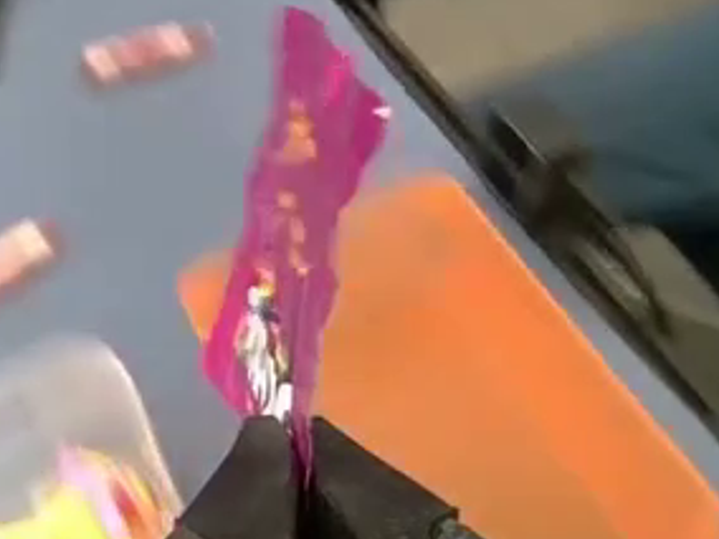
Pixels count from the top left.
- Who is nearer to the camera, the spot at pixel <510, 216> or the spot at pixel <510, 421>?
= spot at pixel <510, 421>
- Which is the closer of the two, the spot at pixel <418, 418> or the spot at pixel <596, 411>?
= spot at pixel <596, 411>
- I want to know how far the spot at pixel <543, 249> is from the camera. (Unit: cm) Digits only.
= 42.9
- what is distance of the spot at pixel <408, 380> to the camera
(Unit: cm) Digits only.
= 38.7
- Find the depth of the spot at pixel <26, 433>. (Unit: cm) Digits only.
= 33.2
